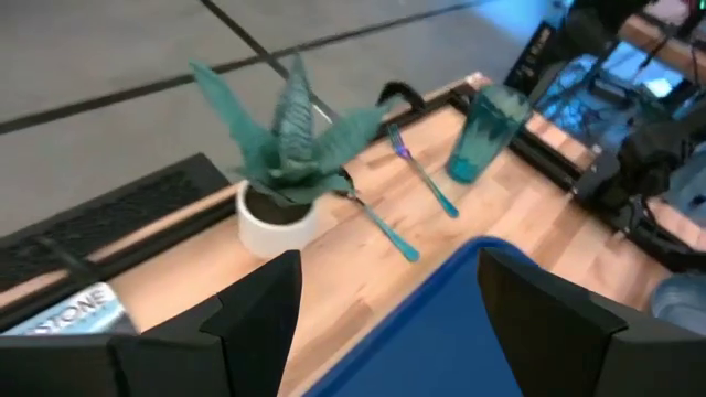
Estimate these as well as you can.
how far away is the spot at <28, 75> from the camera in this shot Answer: ~168.3 cm
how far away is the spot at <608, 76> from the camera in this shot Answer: ~269.3 cm
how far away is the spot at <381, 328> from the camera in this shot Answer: ~43.1 cm
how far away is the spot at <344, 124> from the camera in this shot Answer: ~37.6 cm
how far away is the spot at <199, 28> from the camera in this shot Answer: ~224.7 cm
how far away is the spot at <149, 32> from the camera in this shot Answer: ~209.8 cm
